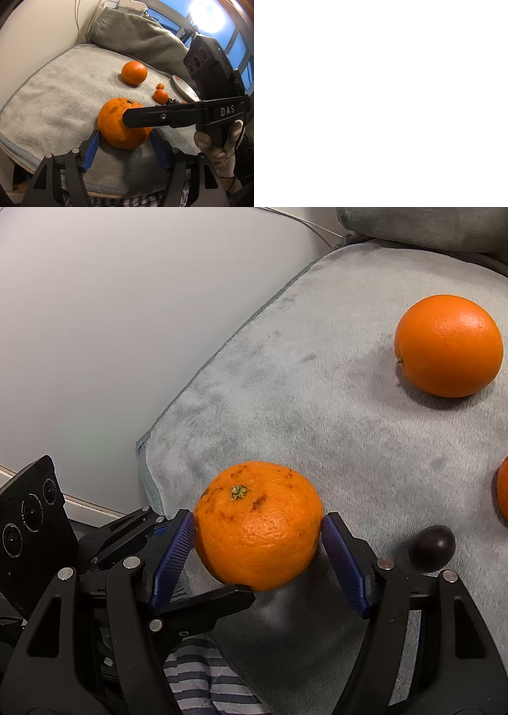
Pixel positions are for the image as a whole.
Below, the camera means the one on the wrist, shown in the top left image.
(1) Figure out the depth difference between the spot at (x=65, y=59) and the closer spot at (x=101, y=156)
Solution: Approx. 10.4 cm
(2) What is the depth value of the smooth orange near (x=134, y=73)?
Solution: Approx. 22.0 cm
(3) In terms of depth, which comes first from the camera: the mandarin near (x=160, y=96) or the blemished orange near (x=122, y=124)?
Solution: The blemished orange
(4) Estimate depth: the tiny kumquat near (x=160, y=86).
Solution: Approx. 29.0 cm
(5) Is the spot at (x=83, y=163) further away from the camera than the grey blanket near (x=60, y=82)?
Solution: No
(6) Is the spot at (x=97, y=46) more remote from the camera than the spot at (x=114, y=143)?
Solution: Yes
